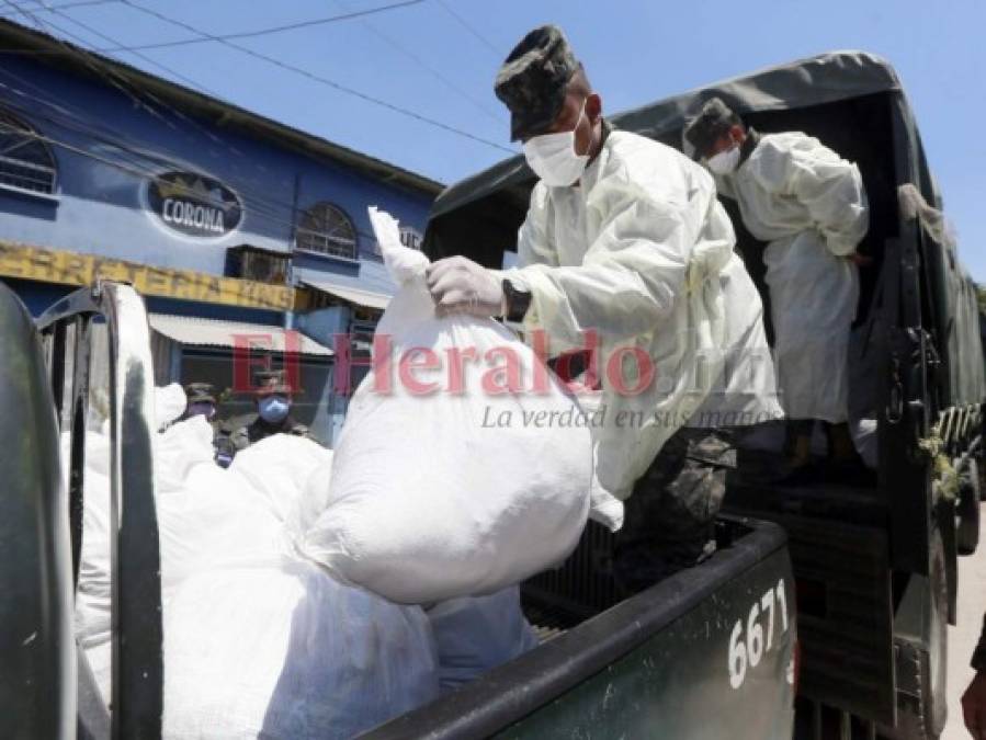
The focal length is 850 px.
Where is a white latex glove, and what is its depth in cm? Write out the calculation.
Position in the image: (464, 287)
Opposite edges: (425, 274), (502, 302)
Span in pixels = √((502 − 425)² + (302 − 274)²) = 82 px
True span ≈ 12.8 cm
Depth = focal length × true span / span in pixels = 850 × 12.8 / 82 = 132.7 cm
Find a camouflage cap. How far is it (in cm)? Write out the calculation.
Position in the image: (535, 80)
Opposite edges: (516, 140), (553, 25)
Span in pixels = √((553 − 516)² + (140 − 25)²) = 121 px
True span ≈ 23.1 cm
Depth = focal length × true span / span in pixels = 850 × 23.1 / 121 = 162.3 cm
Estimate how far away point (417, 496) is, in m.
1.15
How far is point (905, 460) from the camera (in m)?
2.00
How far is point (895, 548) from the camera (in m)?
1.96
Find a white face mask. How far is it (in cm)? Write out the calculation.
Position in the image: (556, 157)
Opposite edges: (545, 183), (584, 101)
Span in pixels = √((584 − 545)² + (183 − 101)²) = 91 px
True span ≈ 18.3 cm
Depth = focal length × true span / span in pixels = 850 × 18.3 / 91 = 170.9 cm
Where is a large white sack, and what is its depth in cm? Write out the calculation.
Position in the image: (452, 463)
Opposite edges: (426, 259), (445, 598)
Span in pixels = √((445 − 426)² + (598 − 259)²) = 340 px
True span ≈ 48.4 cm
Depth = focal length × true span / span in pixels = 850 × 48.4 / 340 = 121.0 cm
